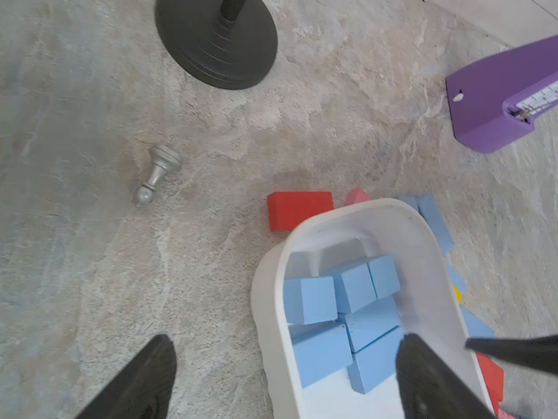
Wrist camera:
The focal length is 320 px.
(1) Say whether the small silver pawn at column 159, row 174 is left of the gripper.
Solution: Yes.
